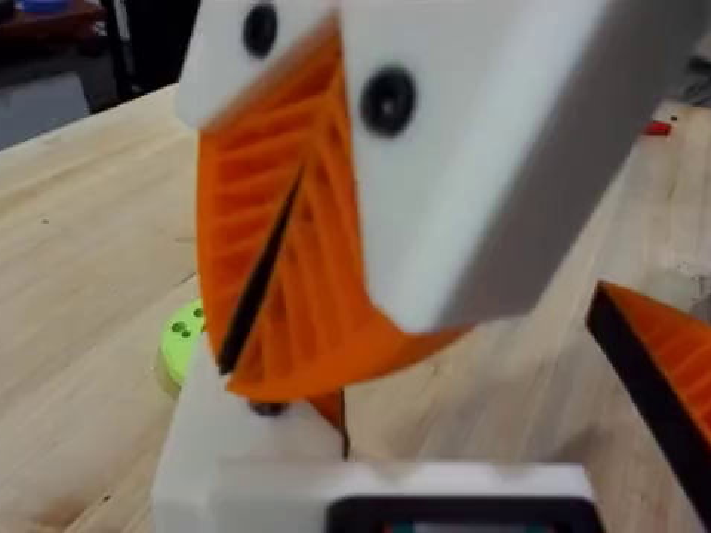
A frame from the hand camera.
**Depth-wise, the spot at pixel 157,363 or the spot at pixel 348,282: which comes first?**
the spot at pixel 348,282

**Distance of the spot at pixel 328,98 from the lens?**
11.2 cm

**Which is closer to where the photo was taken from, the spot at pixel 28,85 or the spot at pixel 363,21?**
the spot at pixel 363,21

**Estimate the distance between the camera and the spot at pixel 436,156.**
8.3 cm

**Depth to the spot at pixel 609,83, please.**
7.8 cm

